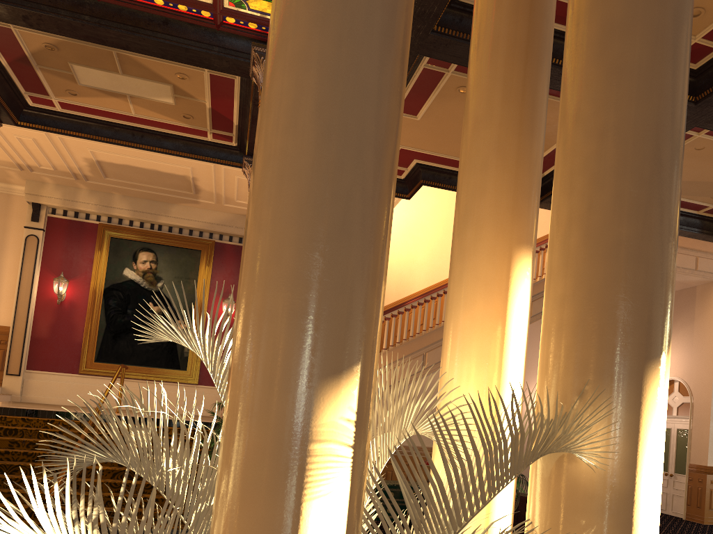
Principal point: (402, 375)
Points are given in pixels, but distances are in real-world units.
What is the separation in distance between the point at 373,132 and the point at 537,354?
53.1 ft

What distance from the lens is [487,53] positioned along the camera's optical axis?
8.06 ft

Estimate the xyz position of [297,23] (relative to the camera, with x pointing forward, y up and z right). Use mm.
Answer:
(1369, 796, -252)

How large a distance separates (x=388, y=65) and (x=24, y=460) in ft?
30.8

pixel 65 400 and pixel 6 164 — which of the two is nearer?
pixel 6 164

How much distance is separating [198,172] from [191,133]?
6.73 ft

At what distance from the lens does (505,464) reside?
162 cm

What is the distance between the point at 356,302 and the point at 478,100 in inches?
59.7

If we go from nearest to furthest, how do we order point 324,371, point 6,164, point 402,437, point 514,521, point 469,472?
point 324,371 < point 469,472 < point 402,437 < point 514,521 < point 6,164

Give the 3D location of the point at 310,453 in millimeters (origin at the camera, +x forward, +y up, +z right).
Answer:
(1294, -169, -199)

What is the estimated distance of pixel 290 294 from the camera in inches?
51.6

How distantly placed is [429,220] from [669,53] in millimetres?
15087

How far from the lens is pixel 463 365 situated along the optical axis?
2.36 meters

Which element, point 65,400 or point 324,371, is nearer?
point 324,371

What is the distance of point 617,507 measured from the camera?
59.4 inches

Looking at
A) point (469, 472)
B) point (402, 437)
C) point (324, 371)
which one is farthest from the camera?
point (402, 437)

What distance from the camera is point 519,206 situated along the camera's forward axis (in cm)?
239

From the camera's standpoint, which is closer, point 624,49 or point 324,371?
point 324,371

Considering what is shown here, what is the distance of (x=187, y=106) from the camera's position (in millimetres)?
8949

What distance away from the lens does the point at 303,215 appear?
1.32m

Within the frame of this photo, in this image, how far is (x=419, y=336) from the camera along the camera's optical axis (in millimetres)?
12028

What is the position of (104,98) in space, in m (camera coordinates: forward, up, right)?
(8.92, 4.08, -4.47)

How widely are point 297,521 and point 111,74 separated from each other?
9054mm
